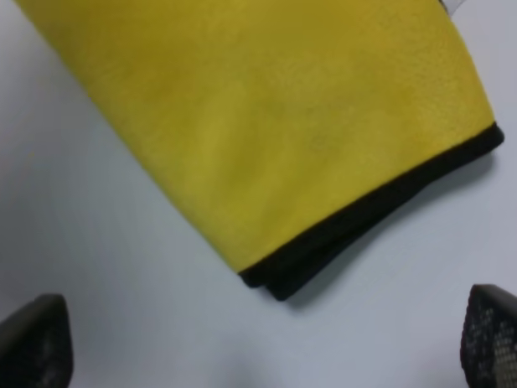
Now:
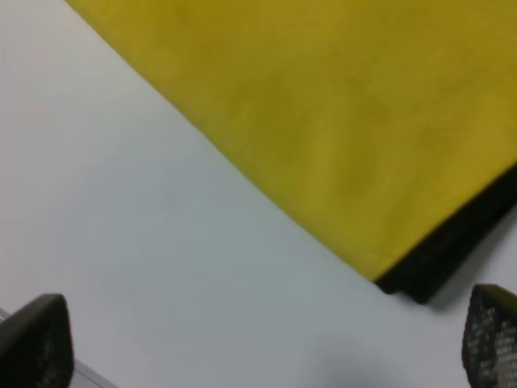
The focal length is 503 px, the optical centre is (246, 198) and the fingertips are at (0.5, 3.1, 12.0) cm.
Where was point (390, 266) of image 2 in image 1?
[258, 261]
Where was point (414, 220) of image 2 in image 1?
[286, 222]
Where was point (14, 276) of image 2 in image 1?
out of view
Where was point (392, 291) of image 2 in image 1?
[256, 285]
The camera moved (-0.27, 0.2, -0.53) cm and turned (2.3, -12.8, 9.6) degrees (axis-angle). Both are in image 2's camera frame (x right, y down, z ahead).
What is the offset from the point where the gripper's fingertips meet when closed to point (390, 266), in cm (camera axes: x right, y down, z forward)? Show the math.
In image 1: (258, 261)
Lens distortion: small
Corrected for the turn = (258, 261) rotated by (-2.3, 12.8, -9.6) degrees = (386, 271)
Parallax in y = 271 - 266 = 5 px, too small to triangulate
Depth ≈ 20.9 cm
Right of the camera = (x - centre x) * depth / focal length = (390 - 246) * 20.9 / 503 = 6.0 cm
Down from the camera = (y - centre y) * depth / focal length = (266 - 198) * 20.9 / 503 = 2.8 cm
Offset = (right, down, depth) - fingertips = (6.0, 2.8, 20.9) - (0.5, 3.1, 12.0) = (5.5, -0.3, 8.9) cm
Would the fingertips close on that exact spot? no
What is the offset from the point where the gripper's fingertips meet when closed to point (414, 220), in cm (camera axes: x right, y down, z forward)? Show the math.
In image 1: (286, 222)
Lens distortion: small
Corrected for the turn = (286, 222) rotated by (-2.3, 12.8, -9.6) degrees = (408, 227)
Parallax in y = 227 - 220 = 7 px, too small to triangulate
Depth ≈ 20.7 cm
Right of the camera = (x - centre x) * depth / focal length = (414 - 246) * 20.7 / 503 = 6.9 cm
Down from the camera = (y - centre y) * depth / focal length = (220 - 198) * 20.7 / 503 = 0.9 cm
Offset = (right, down, depth) - fingertips = (6.9, 0.9, 20.7) - (0.5, 3.1, 12.0) = (6.4, -2.2, 8.7) cm
Would the fingertips close on that exact spot? no
